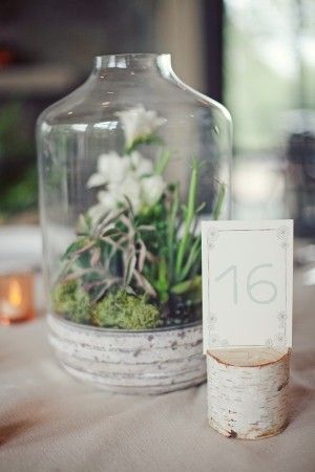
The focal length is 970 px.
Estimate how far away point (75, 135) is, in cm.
96.7
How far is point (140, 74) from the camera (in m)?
0.909
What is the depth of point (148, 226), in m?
0.875
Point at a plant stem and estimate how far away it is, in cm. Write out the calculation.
Position in the image: (188, 218)
Opposite edges: (177, 279), (196, 162)
Span in the image = √((196 − 177)² + (279 − 162)²) = 119 px
Real span ≈ 10.6 cm
Distance = focal length × real span ÷ span in the image = 970 × 10.6 ÷ 119 = 86.4 cm
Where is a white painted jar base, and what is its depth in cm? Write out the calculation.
Position in the image: (129, 357)
Opposite edges: (51, 344), (205, 365)
Span in the image = √((205 − 51)² + (365 − 344)²) = 155 px
Real span ≈ 13.2 cm
Distance = focal length × real span ÷ span in the image = 970 × 13.2 ÷ 155 = 82.6 cm
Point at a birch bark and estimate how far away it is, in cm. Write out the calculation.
Position in the image: (248, 391)
Opposite edges: (247, 438), (249, 347)
Span in the image = √((249 − 247)² + (438 − 347)²) = 91 px
Real span ≈ 7.0 cm
Distance = focal length × real span ÷ span in the image = 970 × 7.0 ÷ 91 = 74.6 cm
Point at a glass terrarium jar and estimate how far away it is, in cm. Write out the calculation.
Position in the image: (129, 195)
Opposite edges: (114, 331), (144, 55)
Span in the image = √((144 − 114)² + (331 − 55)²) = 278 px
Real span ≈ 26.2 cm
Distance = focal length × real span ÷ span in the image = 970 × 26.2 ÷ 278 = 91.4 cm
